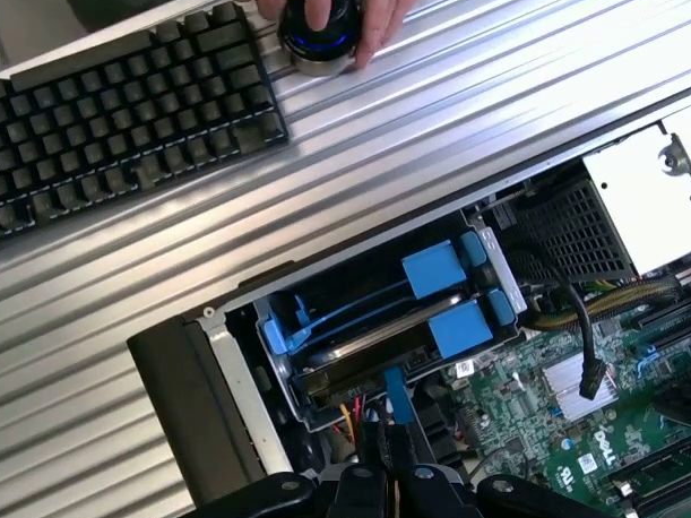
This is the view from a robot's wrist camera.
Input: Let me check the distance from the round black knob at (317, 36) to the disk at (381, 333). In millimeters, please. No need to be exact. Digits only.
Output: 262
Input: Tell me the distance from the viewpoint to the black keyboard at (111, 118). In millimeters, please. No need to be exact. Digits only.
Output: 353
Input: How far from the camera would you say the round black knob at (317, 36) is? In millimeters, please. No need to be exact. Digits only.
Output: 362
